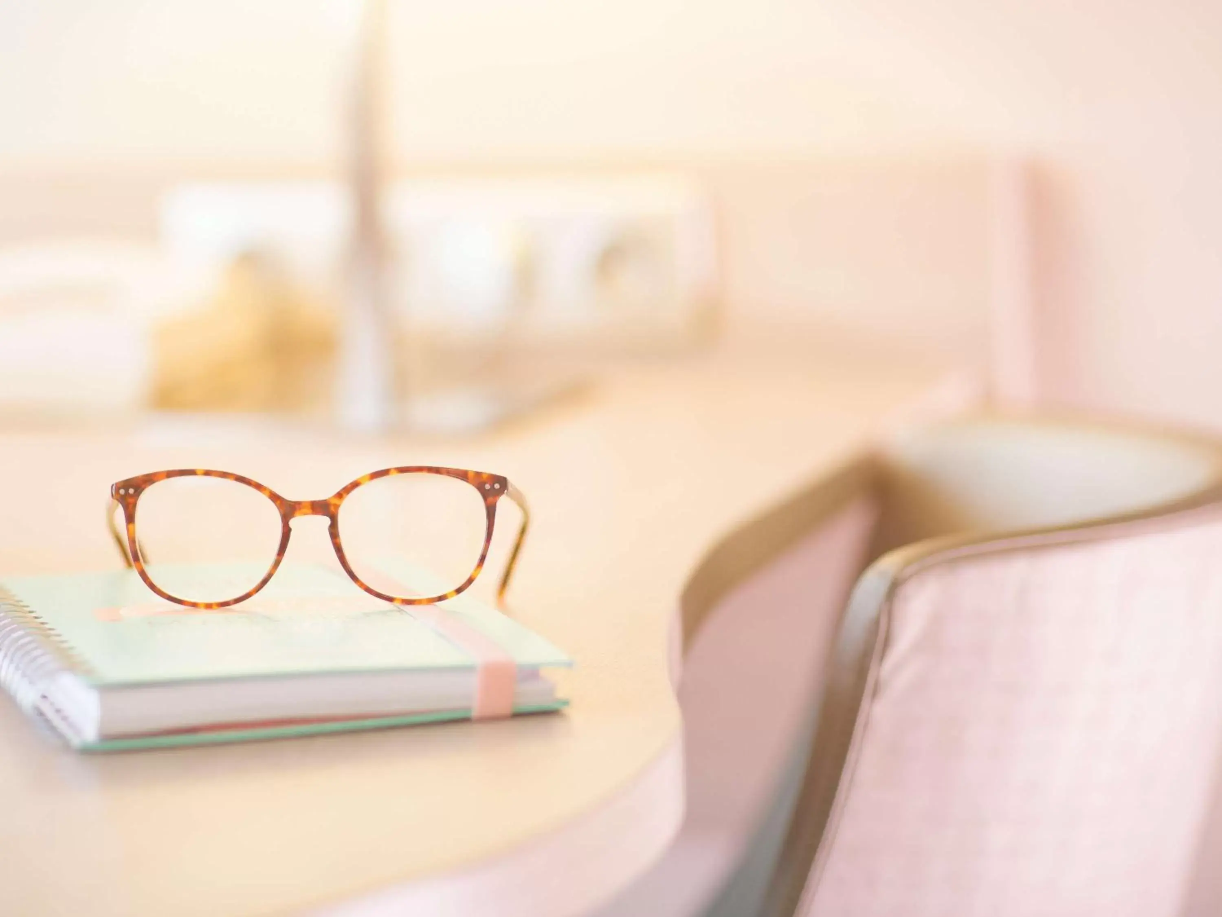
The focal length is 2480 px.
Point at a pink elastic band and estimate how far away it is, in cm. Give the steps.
Position in the image: (485, 660)
Edge pixels: (435, 605), (512, 714)
Apparent span = √((512 - 435)² + (714 - 605)²) = 133 px
Physical span ≈ 4.0 cm
Distance = focal length × physical span / apparent span = 2480 × 4.0 / 133 = 74.6 cm
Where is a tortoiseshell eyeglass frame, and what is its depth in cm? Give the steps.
Position in the image: (326, 509)
Edge pixels: (106, 520), (528, 523)
Apparent span = √((528 - 106)² + (523 - 520)²) = 422 px
Physical span ≈ 13.9 cm
Distance = focal length × physical span / apparent span = 2480 × 13.9 / 422 = 81.7 cm
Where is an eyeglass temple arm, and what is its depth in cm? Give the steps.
Position in the image: (518, 541)
Edge pixels: (502, 598), (521, 492)
Apparent span = √((521 - 502)² + (598 - 492)²) = 108 px
Physical span ≈ 3.7 cm
Distance = focal length × physical span / apparent span = 2480 × 3.7 / 108 = 85.0 cm
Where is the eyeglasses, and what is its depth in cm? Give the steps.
Position in the image: (361, 517)
Edge pixels: (111, 532), (526, 528)
Apparent span = √((526 - 111)² + (532 - 528)²) = 415 px
Physical span ≈ 16.1 cm
Distance = focal length × physical span / apparent span = 2480 × 16.1 / 415 = 96.2 cm
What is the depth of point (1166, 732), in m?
0.953
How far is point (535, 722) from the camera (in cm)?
75.3
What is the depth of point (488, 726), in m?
0.749
